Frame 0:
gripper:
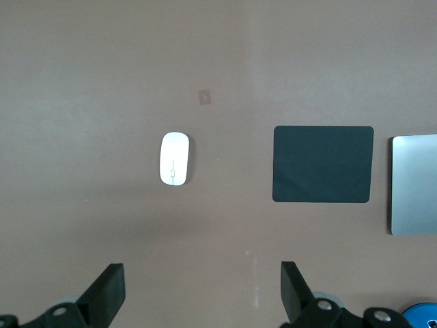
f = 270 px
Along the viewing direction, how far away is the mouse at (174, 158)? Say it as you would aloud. Twenty-two inches
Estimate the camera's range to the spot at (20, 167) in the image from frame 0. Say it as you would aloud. Twenty-three inches
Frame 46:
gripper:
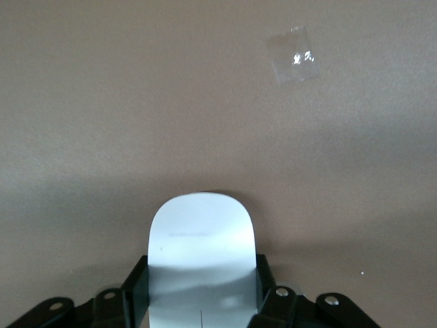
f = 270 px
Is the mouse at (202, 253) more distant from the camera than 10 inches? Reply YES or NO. NO
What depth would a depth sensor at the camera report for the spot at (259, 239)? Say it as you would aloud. Six inches
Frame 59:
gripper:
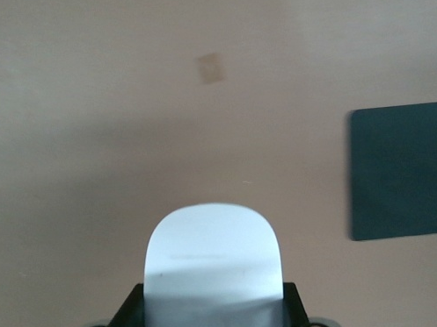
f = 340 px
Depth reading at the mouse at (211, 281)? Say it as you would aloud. Six inches
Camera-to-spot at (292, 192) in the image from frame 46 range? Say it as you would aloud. Six inches
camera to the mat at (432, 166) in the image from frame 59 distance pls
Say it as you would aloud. Fifteen inches
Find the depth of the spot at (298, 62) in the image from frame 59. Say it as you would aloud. Fourteen inches
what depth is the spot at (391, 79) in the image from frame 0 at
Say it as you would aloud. Twenty-one inches
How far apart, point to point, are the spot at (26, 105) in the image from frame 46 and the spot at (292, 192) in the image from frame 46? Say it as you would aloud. Seven inches
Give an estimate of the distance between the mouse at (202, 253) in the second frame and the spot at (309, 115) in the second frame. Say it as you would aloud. Four inches
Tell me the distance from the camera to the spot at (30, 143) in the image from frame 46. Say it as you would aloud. Six inches
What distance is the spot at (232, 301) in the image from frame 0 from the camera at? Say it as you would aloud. Twenty-four inches
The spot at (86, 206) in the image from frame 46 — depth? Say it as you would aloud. Six inches
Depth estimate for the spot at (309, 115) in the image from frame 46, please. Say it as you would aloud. Six inches
